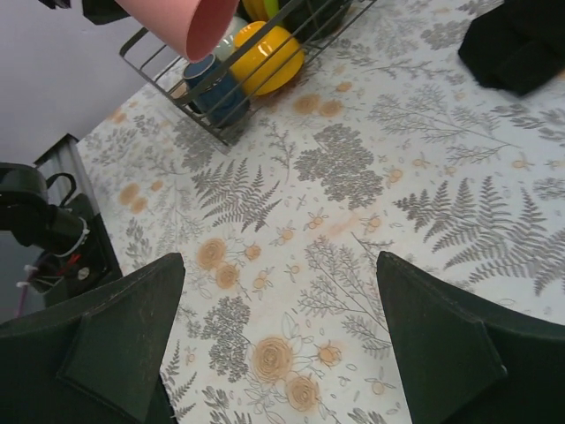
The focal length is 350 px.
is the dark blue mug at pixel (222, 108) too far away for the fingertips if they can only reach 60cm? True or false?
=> False.
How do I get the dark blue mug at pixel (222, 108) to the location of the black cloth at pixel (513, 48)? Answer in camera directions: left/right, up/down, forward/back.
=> 32.1cm right, then 3.6cm up, then 9.1cm back.
